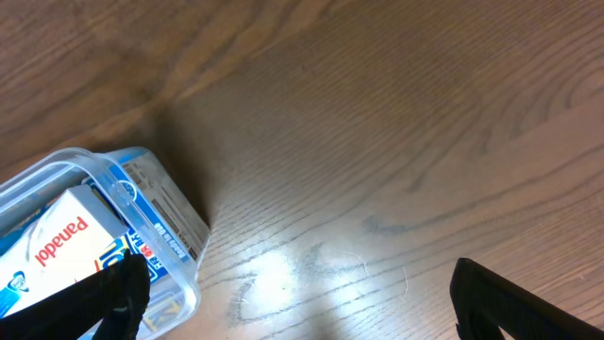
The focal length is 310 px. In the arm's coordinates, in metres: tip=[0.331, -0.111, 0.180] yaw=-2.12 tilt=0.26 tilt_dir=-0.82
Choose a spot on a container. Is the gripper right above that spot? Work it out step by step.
Container: pixel (125, 174)
Where the gripper would land: (285, 168)
Gap right in the picture ≈ -0.108 m
Gap up in the picture ≈ 0.011 m
Picture right, in the arm's axes = (cos(yaw), sin(yaw)) = (cos(-2.12), sin(-2.12)) = (-0.522, -0.853)
Picture up, in the arm's axes = (-sin(yaw), cos(yaw)) = (0.853, -0.522)
Move = gap right × picture right + gap up × picture up = -0.108 × (-0.522, -0.853) + 0.011 × (0.853, -0.522) = (0.066, 0.086) m
New position = tip + move = (0.331, -0.111) + (0.066, 0.086) = (0.397, -0.025) m
Distance to move = √(0.066² + 0.086²) = 0.108 m
Lined up (within 0.02 m)? 0.108 ≥ 0.02, so no
